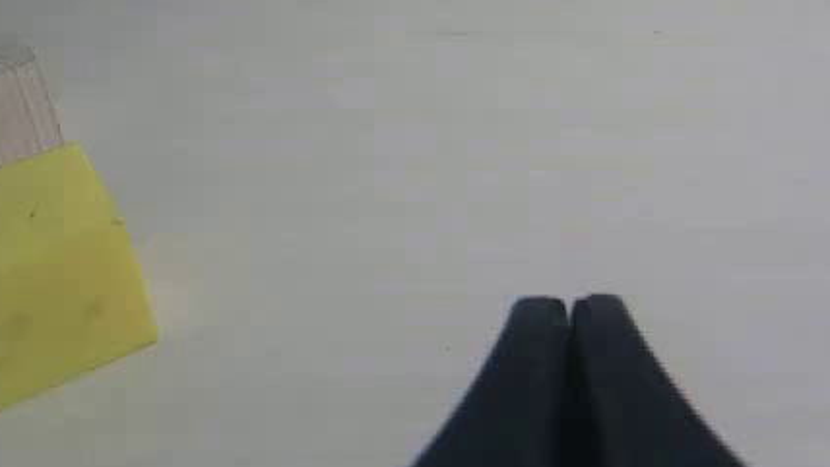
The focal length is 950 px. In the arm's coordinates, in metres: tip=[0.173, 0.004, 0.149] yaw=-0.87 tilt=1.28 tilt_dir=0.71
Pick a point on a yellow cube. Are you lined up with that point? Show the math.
Yellow cube: at (39, 276)
Where the gripper would land if it went straight down: below the image
Gap right in the image ~ -0.177 m
Gap up in the image ~ 0.151 m
Image right, in the arm's axes = (cos(yaw), sin(yaw)) = (cos(-0.87), sin(-0.87)) = (0.645, -0.764)
Image up, in the arm's axes = (-sin(yaw), cos(yaw)) = (0.764, 0.645)
Move = gap right * image right + gap up * image up = -0.177 * (0.645, -0.764) + 0.151 * (0.764, 0.645) = (0.001, 0.233) m
Goal = tip + move = (0.173, 0.004) + (0.001, 0.233) = (0.174, 0.237) m
Distance to move = sqrt(0.001**2 + 0.233**2) = 0.233 m
Lined up (within 0.02 m)? 0.233 >= 0.02, so no
